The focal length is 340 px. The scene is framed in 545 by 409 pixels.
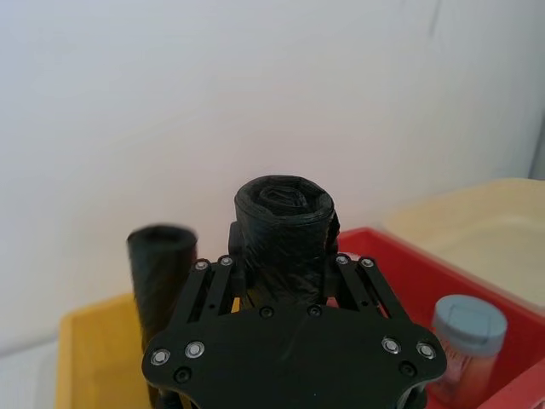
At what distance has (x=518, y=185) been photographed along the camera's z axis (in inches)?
24.03

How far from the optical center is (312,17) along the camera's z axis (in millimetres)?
382

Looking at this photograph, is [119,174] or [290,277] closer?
[290,277]

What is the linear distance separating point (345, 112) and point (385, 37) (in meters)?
0.114

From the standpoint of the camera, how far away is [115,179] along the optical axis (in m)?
0.335

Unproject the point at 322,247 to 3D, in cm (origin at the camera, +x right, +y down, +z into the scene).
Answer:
(2.3, 1.9, 15.1)

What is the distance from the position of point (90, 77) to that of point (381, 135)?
40.2 centimetres

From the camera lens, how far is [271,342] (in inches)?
4.14

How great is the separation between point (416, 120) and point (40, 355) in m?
0.603

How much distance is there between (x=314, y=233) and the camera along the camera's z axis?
0.474ft

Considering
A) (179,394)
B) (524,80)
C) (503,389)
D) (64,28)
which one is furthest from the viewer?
(524,80)

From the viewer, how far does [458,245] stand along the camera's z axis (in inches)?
23.07

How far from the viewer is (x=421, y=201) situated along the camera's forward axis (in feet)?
2.014

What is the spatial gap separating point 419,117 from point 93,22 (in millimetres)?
475

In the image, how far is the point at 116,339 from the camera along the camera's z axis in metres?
0.338

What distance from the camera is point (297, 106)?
42.0cm

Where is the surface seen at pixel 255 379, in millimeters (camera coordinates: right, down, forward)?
(-4, 49, 94)

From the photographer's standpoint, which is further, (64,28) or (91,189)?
(91,189)

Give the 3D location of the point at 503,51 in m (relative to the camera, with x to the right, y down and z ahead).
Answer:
(0.413, -0.275, 0.591)

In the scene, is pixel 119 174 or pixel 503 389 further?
pixel 119 174

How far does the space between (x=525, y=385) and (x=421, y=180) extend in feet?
1.371

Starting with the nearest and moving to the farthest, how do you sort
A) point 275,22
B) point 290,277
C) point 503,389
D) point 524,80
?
point 290,277, point 503,389, point 275,22, point 524,80

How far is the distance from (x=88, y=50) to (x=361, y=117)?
352mm
